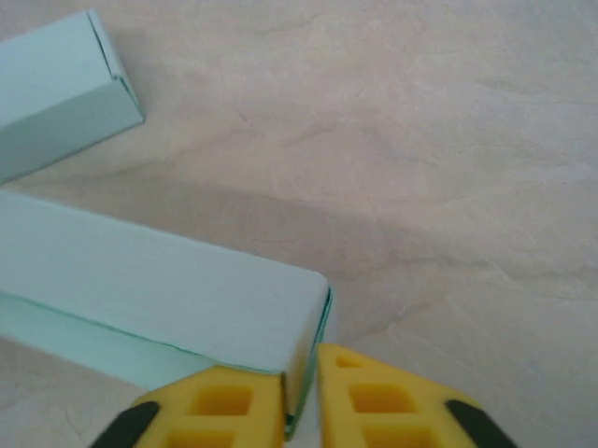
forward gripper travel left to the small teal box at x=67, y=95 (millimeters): 197
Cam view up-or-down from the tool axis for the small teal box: up
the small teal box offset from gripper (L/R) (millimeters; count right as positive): -160
